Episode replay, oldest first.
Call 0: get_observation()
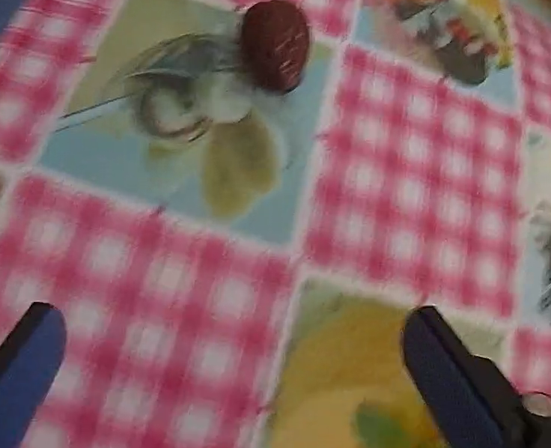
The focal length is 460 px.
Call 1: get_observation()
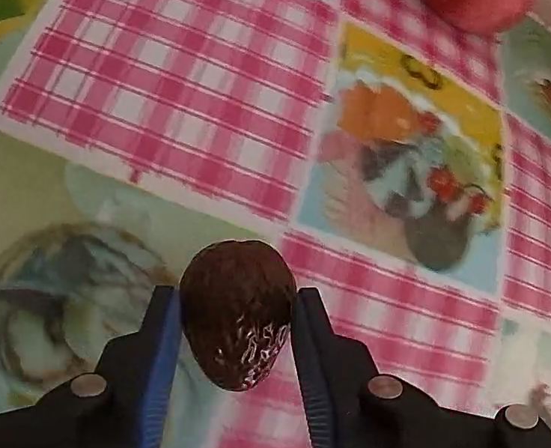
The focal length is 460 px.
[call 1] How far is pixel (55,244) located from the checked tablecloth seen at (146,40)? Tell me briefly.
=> Estimated: 8.9 cm.
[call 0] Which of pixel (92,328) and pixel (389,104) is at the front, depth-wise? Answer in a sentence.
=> Pixel (92,328) is closer to the camera.
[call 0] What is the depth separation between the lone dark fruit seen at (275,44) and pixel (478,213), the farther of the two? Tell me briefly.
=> Looks like 3.2 cm.
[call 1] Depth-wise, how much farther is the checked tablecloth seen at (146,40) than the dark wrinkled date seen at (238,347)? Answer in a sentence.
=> That's about 4.8 cm.
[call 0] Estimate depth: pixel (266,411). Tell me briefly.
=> 16.6 cm or so.
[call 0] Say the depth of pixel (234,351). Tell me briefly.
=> Looks like 17.0 cm.
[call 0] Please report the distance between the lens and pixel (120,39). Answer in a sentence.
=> Pixel (120,39) sits about 19.6 cm away.
